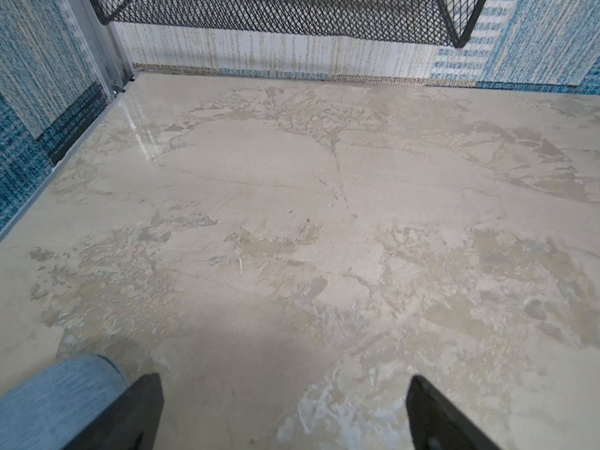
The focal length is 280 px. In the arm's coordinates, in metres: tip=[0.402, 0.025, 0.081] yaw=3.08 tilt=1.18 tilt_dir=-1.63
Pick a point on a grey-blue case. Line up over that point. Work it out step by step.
Grey-blue case: at (28, 417)
Where the gripper would land: (281, 426)
Error right in the image ≈ -0.105 m
Error up in the image ≈ 0.000 m
Image right, in the arm's axes = (cos(yaw), sin(yaw)) = (cos(3.08), sin(3.08)) = (-0.998, 0.062)
Image up, in the arm's axes = (-sin(yaw), cos(yaw)) = (-0.062, -0.998)
Move = error right × image right + error up × image up = -0.105 × (-0.998, 0.062) + 0.000 × (-0.062, -0.998) = (0.105, -0.007) m
Target = tip + move = (0.402, 0.025) + (0.105, -0.007) = (0.507, 0.018) m
Length of the move = √(0.105² + (-0.007)²) = 0.105 m
Lined up to begin with (within 0.02 m)? 0.105 ≥ 0.02, so no
